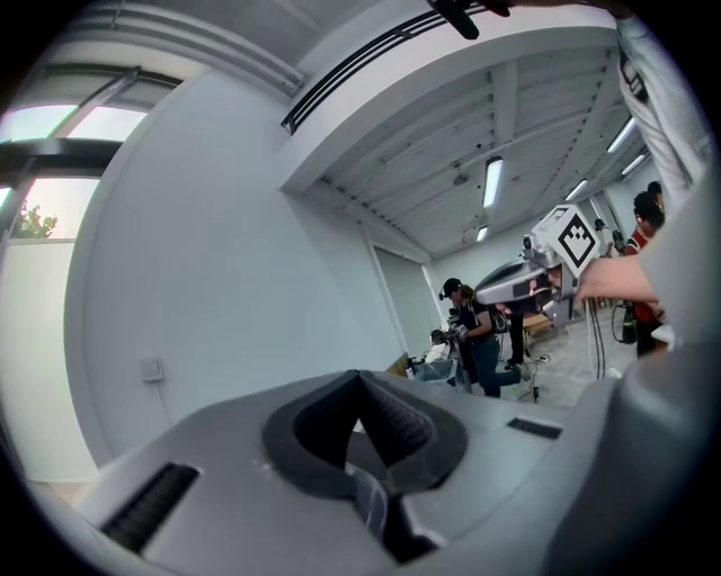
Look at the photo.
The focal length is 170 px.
Could you tell me how far apart pixel column 385, row 219 and pixel column 267, row 289 really are? (Unit: meters) No need to be exact.

2.2 m

From this vantage point, how far off is pixel column 434, row 370? (Unit: meters) No need to be exact.

1.6 m

the depth at pixel column 507, row 309? (Unit: meters) No need to be exact.

0.2 m

What's the depth of pixel column 267, row 289 in this frame? (Unit: meters) No need to be exact.

0.8 m

Of pixel column 391, row 177 and pixel column 272, row 212, which lies nearer to the camera?

Pixel column 272, row 212

I'd like to know the distance between pixel column 391, row 177 and pixel column 434, row 370. (Unit: meters) No need to be exact.

2.1 m

